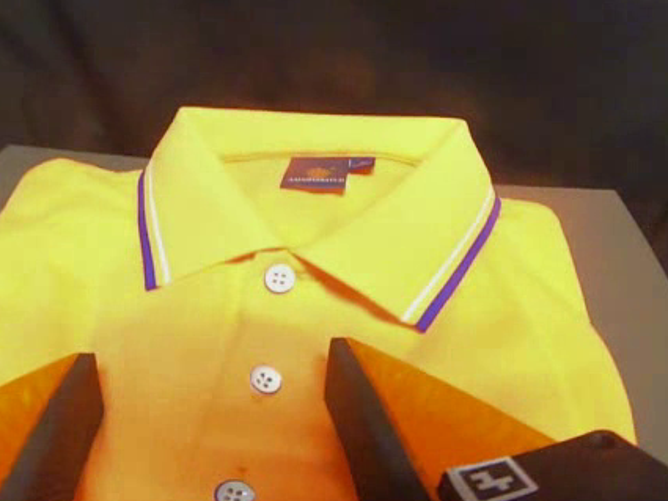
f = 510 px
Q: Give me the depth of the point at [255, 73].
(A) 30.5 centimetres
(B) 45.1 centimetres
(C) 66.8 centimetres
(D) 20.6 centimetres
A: (C) 66.8 centimetres
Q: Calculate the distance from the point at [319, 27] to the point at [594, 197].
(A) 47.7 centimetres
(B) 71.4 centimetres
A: (A) 47.7 centimetres
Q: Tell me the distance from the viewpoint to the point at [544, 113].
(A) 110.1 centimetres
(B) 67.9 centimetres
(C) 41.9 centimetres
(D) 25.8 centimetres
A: (B) 67.9 centimetres
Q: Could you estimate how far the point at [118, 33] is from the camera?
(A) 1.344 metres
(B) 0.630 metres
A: (B) 0.630 metres
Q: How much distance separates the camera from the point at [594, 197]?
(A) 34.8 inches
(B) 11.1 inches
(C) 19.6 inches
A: (B) 11.1 inches
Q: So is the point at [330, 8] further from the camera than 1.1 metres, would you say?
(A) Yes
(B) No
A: (B) No
